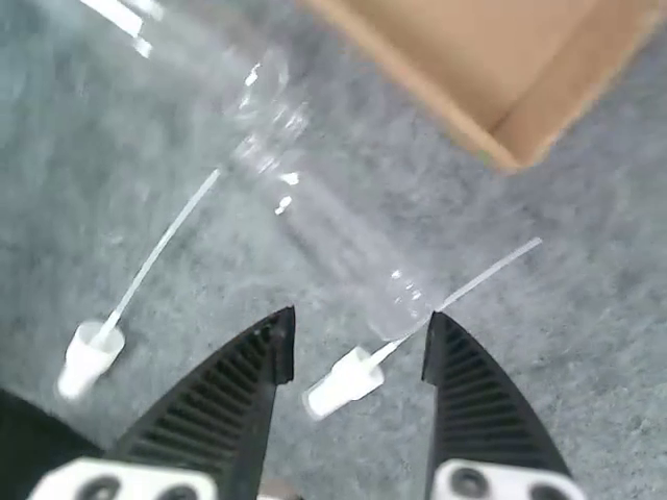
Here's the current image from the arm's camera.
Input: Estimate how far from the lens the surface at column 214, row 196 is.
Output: About 23.3 cm.
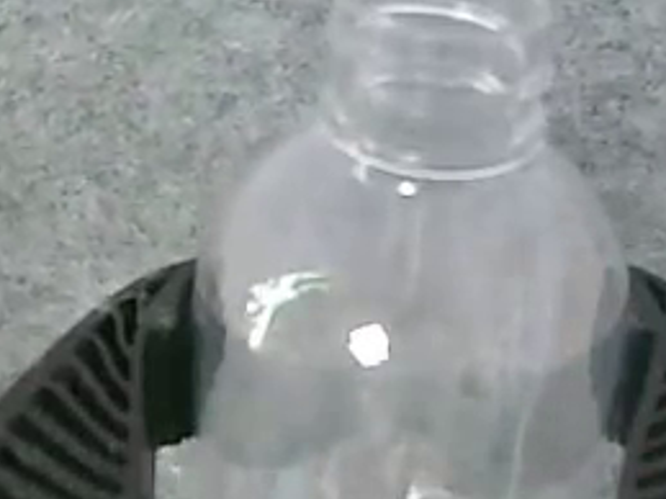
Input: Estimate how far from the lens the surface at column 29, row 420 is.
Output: About 10.7 cm.
